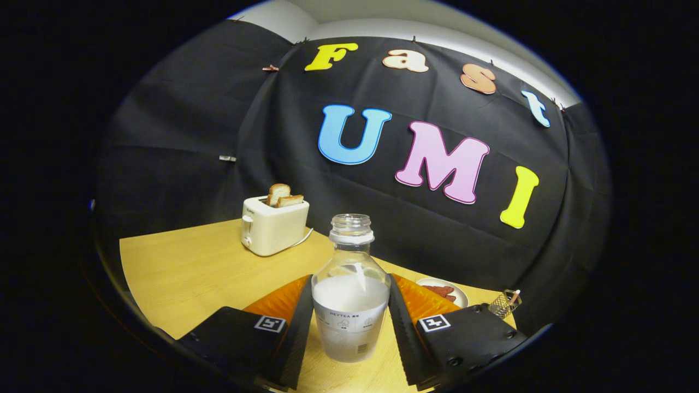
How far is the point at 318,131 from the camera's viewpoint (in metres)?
0.76

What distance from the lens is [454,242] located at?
61.9cm

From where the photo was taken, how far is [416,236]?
666mm

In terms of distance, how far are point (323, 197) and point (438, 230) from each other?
1.670ft

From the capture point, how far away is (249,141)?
92.5 cm

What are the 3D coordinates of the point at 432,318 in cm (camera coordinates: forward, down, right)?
(6.7, 6.7, 4.0)

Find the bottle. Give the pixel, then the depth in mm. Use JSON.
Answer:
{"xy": [350, 295], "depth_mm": 103}

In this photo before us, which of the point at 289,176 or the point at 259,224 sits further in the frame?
the point at 289,176

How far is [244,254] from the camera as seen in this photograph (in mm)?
429

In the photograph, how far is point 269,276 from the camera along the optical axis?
0.37 meters

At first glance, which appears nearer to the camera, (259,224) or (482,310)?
(482,310)

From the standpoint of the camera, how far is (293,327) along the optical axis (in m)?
0.07

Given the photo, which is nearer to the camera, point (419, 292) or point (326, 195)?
point (419, 292)

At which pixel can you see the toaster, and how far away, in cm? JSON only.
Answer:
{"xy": [273, 225], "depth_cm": 43.7}

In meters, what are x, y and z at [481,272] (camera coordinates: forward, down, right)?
(0.584, 0.344, 0.555)

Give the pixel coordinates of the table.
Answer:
[191,273]

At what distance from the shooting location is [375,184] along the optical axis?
2.290 ft

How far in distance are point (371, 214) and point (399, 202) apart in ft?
0.42

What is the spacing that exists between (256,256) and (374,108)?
765 millimetres

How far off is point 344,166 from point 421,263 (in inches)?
22.48
